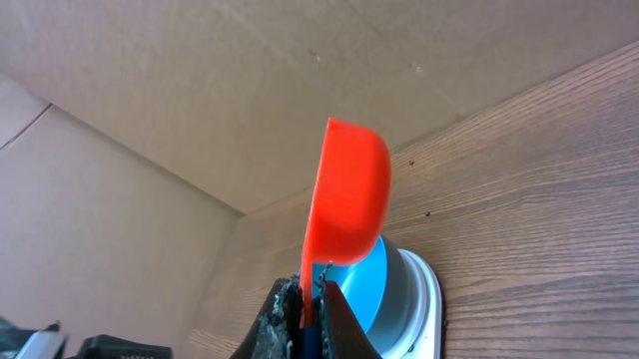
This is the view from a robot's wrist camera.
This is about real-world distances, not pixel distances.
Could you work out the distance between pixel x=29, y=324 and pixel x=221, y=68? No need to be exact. Roughly 74 cm.
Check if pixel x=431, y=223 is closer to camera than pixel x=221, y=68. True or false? True.
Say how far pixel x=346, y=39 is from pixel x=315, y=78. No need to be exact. Roughly 9 cm.
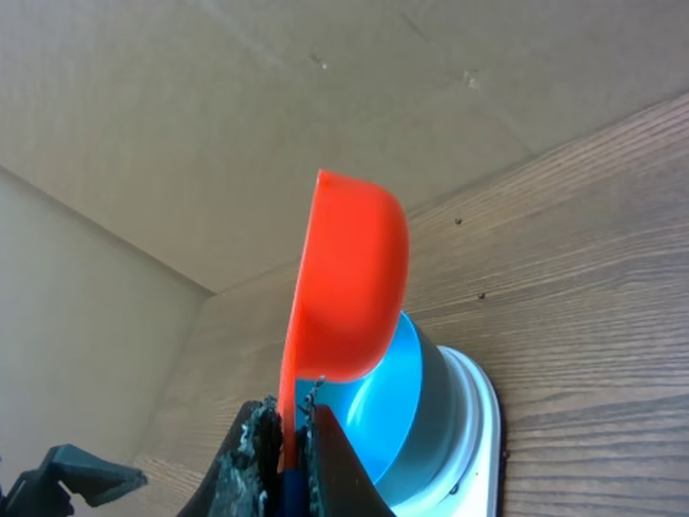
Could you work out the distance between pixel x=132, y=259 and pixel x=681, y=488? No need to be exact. Roughly 94 cm.
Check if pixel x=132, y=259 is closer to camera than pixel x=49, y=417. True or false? False.
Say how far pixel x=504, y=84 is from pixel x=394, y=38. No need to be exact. Roughly 11 cm.
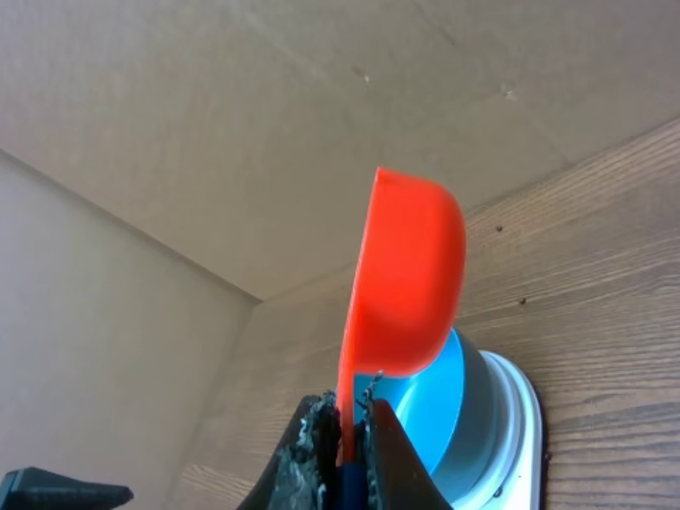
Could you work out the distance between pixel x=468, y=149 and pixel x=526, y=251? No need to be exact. Roughly 13 cm.
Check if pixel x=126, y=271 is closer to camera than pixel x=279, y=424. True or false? False.
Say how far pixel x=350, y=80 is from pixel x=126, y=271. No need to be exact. Roughly 67 cm.
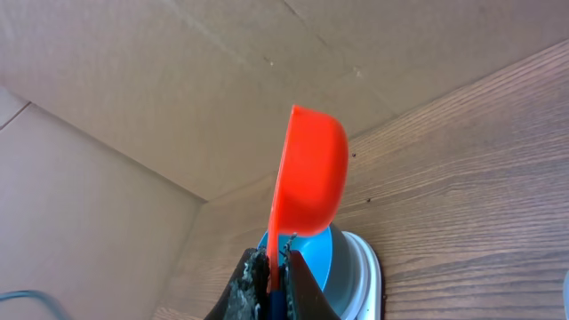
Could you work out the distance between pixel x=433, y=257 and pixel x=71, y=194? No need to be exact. Roughly 92 cm.
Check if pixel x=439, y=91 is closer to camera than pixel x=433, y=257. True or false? False.
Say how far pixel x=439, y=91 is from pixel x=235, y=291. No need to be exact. Roughly 48 cm.
